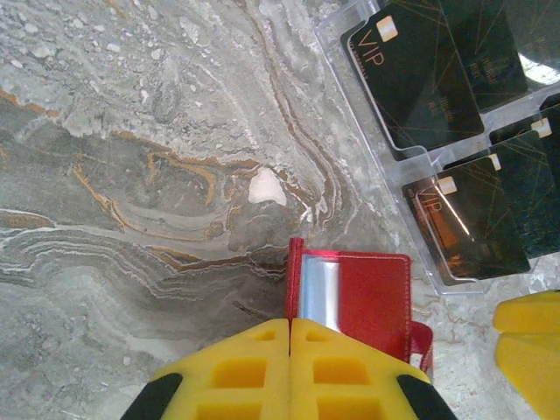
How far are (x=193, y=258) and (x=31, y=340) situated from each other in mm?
57

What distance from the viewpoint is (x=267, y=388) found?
5.9 cm

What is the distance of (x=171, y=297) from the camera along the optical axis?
0.426 ft

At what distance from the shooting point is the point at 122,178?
0.123m

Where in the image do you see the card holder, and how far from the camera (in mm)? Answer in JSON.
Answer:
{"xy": [367, 293], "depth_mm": 189}

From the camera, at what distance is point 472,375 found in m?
0.266

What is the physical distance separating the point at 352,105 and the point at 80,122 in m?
0.146

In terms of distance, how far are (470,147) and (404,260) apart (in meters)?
0.078

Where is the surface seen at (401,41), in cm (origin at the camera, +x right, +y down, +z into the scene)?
(6.5, -9.4, 18.9)

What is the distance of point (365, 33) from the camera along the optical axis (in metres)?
0.194

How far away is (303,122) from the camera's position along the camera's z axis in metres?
0.181

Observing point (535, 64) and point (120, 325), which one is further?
point (535, 64)

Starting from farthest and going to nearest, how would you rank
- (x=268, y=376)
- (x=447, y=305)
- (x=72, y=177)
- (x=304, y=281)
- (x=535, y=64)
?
(x=447, y=305) → (x=535, y=64) → (x=304, y=281) → (x=72, y=177) → (x=268, y=376)

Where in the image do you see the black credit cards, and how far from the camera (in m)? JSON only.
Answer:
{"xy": [420, 74], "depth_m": 0.193}

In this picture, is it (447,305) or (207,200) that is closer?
(207,200)

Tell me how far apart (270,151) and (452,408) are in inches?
8.93

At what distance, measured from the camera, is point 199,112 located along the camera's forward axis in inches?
5.70

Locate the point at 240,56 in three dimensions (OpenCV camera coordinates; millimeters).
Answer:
(-21, -72, 160)

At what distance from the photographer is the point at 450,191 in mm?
215
